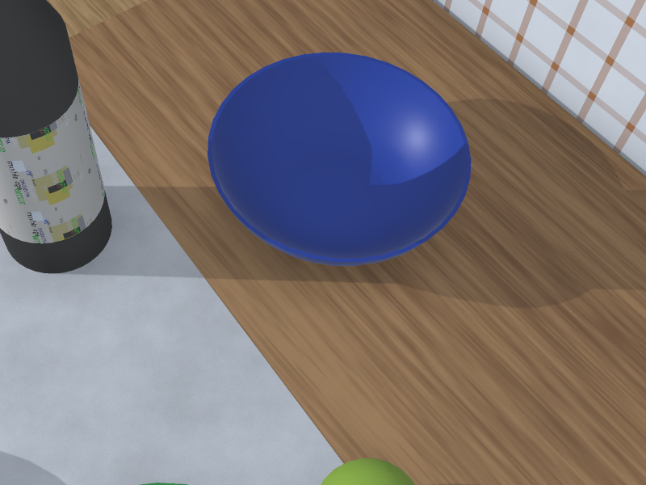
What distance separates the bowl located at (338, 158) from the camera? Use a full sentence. The z-distance from the camera to the bowl located at (338, 158) is 26.3 in.
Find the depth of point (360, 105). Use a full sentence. From where the picture was taken, point (360, 105) is about 26.5 in away.
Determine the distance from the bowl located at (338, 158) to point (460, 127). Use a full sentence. The actual distance between the bowl located at (338, 158) and point (460, 127) is close to 3.9 in.
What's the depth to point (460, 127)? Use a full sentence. Point (460, 127) is at a depth of 24.7 in.
